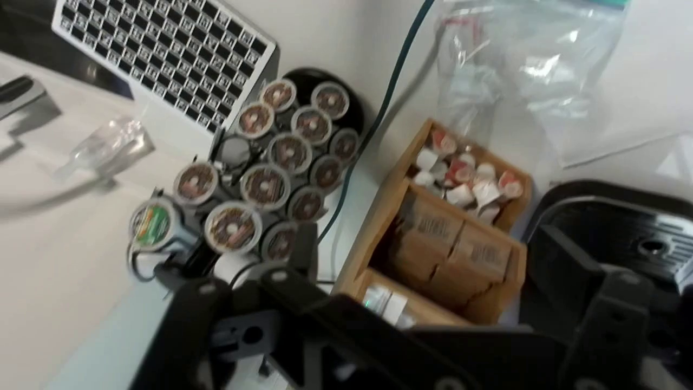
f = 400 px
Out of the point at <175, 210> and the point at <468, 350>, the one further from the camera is the point at <175, 210>.
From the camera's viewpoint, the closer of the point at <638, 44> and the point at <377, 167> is the point at <638, 44>.
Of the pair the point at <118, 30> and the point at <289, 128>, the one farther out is the point at <118, 30>.
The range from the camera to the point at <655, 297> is 11.0 cm.
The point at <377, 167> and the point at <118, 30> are 45.3 cm apart.
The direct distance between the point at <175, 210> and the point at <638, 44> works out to 48.5 cm.
